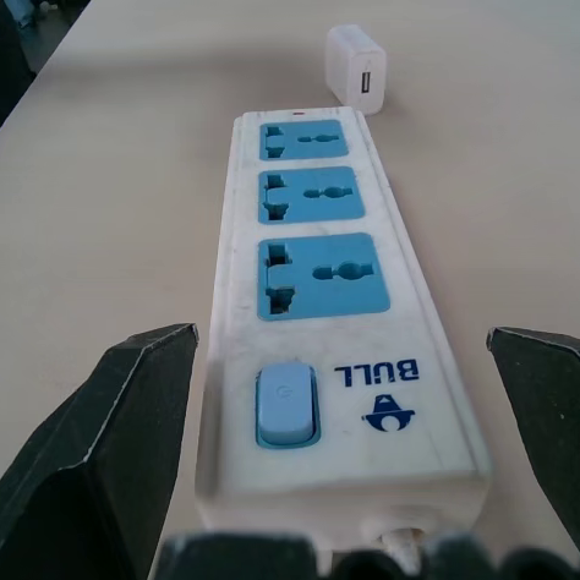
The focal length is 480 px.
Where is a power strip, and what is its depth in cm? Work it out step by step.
Pixel: (329, 367)
Endpoints: (212, 315), (447, 339)
Apparent size = √((447 - 212)² + (339 - 315)²) = 236 px
Actual size ≈ 5.8 cm
Depth = focal length × actual size / apparent size = 480 × 5.8 / 236 = 11.8 cm
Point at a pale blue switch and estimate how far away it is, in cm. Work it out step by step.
Pixel: (285, 403)
Endpoints: (256, 406), (316, 404)
Apparent size = √((316 - 256)² + (406 - 404)²) = 60 px
Actual size ≈ 1.2 cm
Depth = focal length × actual size / apparent size = 480 × 1.2 / 60 = 9.6 cm
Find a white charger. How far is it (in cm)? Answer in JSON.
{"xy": [355, 67], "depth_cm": 26.6}
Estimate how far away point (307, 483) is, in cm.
8.9
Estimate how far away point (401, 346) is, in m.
0.111
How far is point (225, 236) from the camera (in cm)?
14.9
